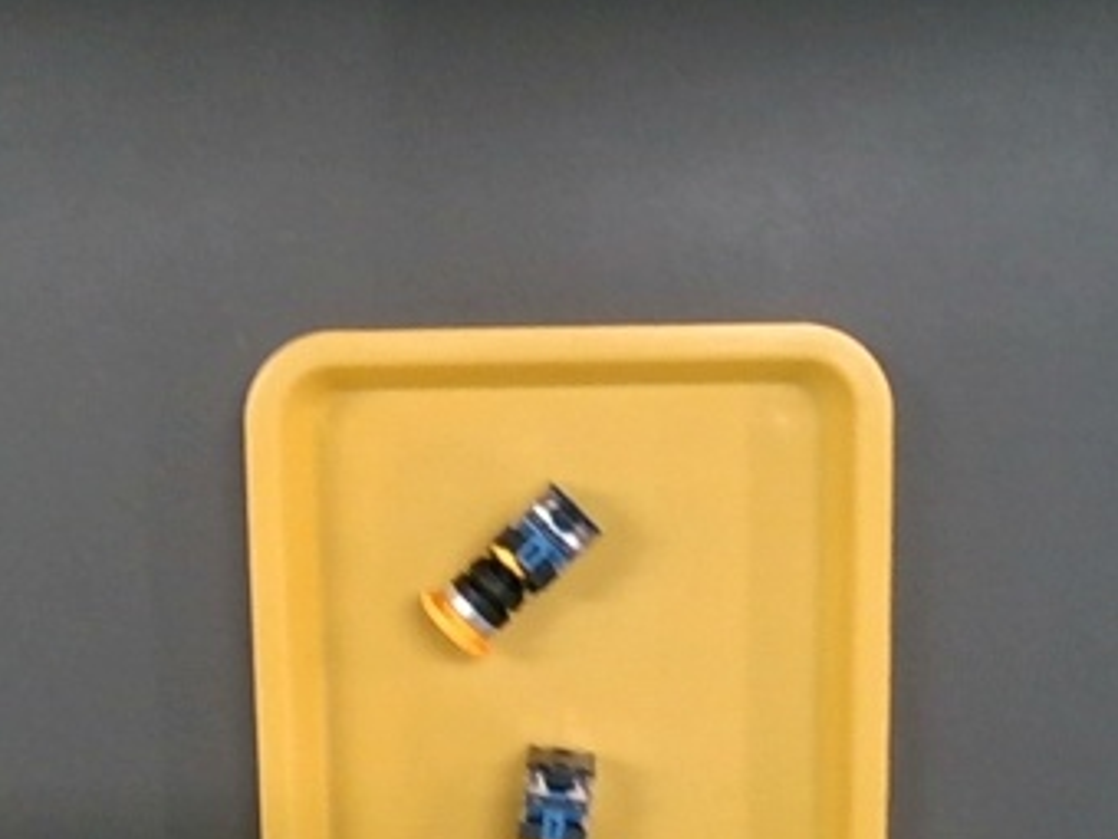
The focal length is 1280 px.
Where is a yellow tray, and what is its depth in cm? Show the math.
Position in the image: (708, 649)
Edge pixels: (258, 713), (886, 713)
Span in pixels = 886 − 258 = 628 px
Actual span ≈ 26.5 cm
Depth = focal length × actual span ÷ span in pixels = 1280 × 26.5 ÷ 628 = 54.0 cm
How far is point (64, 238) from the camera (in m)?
0.555
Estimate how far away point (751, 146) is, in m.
0.538
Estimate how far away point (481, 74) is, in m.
0.540
